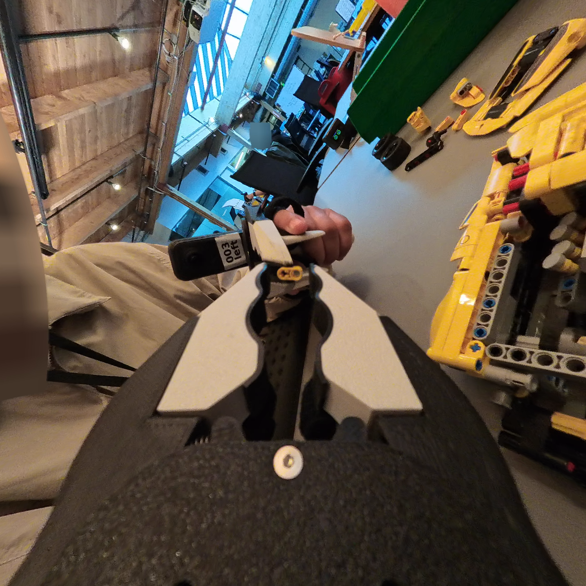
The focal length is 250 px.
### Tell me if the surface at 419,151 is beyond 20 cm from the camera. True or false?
True.

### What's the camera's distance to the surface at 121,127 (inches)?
171.1

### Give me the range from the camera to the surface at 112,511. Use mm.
43

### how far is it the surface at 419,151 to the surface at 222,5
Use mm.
5519

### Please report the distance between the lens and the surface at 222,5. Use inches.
147.4

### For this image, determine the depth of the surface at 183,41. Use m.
3.951

